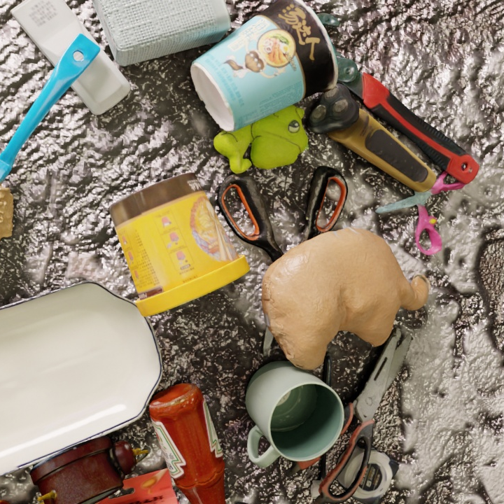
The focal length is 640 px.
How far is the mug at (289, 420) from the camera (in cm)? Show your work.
Edge pixels: (289, 361), (290, 460)
Actual size across the view ≈ 10.8 cm
Apparent size = √((290 - 289)² + (460 - 361)²) = 99 px
Depth = focal length × actual size / apparent size = 640 × 10.8 / 99 = 69.8 cm
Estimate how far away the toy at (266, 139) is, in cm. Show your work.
Edge pixels: (213, 147), (304, 113)
Actual size across the view ≈ 10.6 cm
Apparent size = √((304 - 213)² + (147 - 113)²) = 97 px
Depth = focal length × actual size / apparent size = 640 × 10.6 / 97 = 69.9 cm
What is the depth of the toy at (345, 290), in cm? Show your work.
Edge pixels: (287, 359), (422, 275)
Actual size across the view ≈ 17.7 cm
Apparent size = √((422 - 287)² + (359 - 275)²) = 159 px
Depth = focal length × actual size / apparent size = 640 × 17.7 / 159 = 71.2 cm
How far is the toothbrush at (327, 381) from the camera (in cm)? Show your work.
Edge pixels: (327, 351), (316, 499)
Actual size across the view ≈ 17.6 cm
Apparent size = √((327 - 316)² + (499 - 351)²) = 148 px
Depth = focal length × actual size / apparent size = 640 × 17.6 / 148 = 76.1 cm
